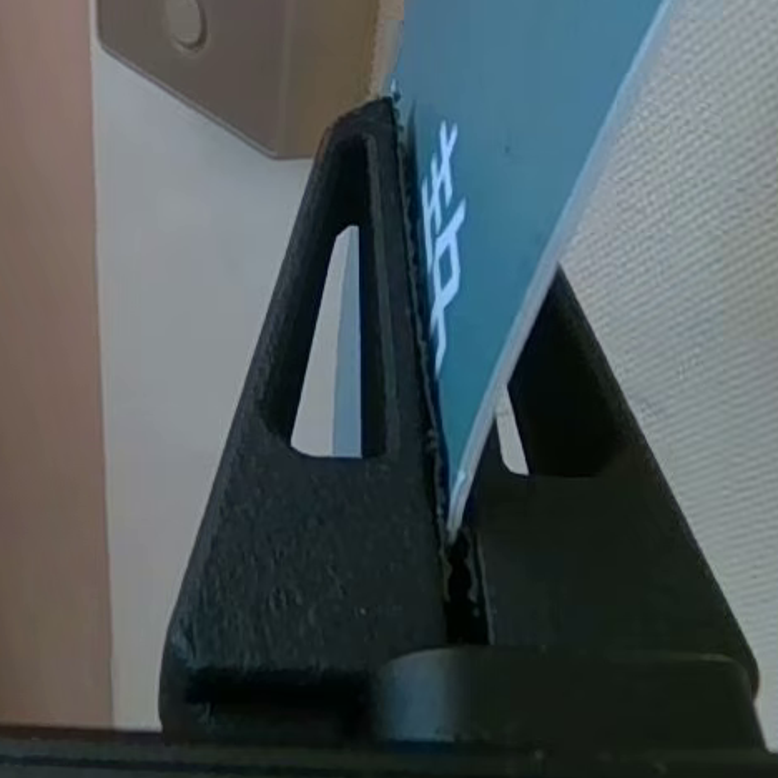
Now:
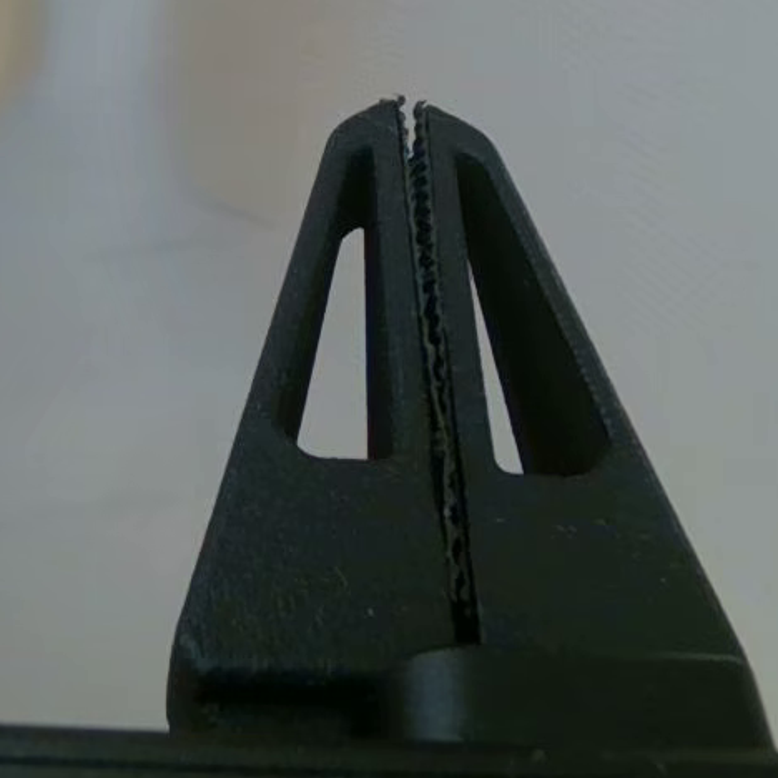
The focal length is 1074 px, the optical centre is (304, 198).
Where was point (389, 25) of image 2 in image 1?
out of view
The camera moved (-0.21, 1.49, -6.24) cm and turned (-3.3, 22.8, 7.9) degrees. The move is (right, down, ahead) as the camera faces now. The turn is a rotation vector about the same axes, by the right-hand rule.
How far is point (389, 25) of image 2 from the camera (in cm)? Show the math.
Match in image 1: out of view, so can't triangulate
Depth ≈ 22.7 cm
